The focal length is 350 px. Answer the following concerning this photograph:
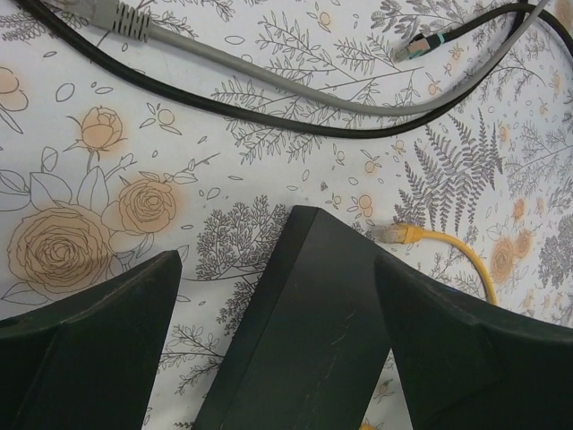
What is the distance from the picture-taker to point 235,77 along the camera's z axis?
0.611ft

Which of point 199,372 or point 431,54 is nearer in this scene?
point 199,372

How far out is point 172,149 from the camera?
173 millimetres

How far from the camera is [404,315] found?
0.373 ft

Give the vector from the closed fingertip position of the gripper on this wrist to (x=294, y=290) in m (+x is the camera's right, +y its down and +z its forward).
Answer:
(0.009, 0.020, 0.037)

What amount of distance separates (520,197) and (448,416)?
33.9cm

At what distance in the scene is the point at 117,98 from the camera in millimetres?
159

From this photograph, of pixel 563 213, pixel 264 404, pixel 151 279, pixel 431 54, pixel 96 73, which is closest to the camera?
pixel 151 279

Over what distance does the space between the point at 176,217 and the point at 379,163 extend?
144mm

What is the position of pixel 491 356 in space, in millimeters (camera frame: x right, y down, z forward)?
(41, 27, 68)

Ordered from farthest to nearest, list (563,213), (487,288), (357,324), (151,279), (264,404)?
(563,213) → (487,288) → (357,324) → (264,404) → (151,279)

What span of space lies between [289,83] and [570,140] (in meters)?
0.386

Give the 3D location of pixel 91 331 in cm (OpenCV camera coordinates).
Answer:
(-4.4, 2.7, 8.1)

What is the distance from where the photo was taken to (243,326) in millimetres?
195

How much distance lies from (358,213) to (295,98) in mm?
87

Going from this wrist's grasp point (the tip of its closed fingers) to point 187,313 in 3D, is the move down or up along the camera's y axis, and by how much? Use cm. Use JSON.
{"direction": "down", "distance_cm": 3.2}

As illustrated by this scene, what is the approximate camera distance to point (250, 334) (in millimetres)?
186

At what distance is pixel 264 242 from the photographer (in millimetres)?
204

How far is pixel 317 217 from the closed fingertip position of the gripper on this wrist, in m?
0.050

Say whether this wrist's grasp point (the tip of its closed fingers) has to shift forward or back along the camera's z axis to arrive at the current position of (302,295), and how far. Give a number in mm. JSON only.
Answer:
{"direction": "forward", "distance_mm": 40}

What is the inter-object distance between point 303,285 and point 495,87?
266 mm

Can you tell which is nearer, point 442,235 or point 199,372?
point 199,372

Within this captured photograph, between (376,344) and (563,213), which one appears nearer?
(376,344)

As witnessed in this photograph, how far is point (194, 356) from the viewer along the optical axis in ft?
0.616

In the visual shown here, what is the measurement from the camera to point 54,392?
6.8 cm

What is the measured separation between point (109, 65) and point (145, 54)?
0.059ft

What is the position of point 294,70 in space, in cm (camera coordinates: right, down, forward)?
(0.9, -8.6, 20.4)
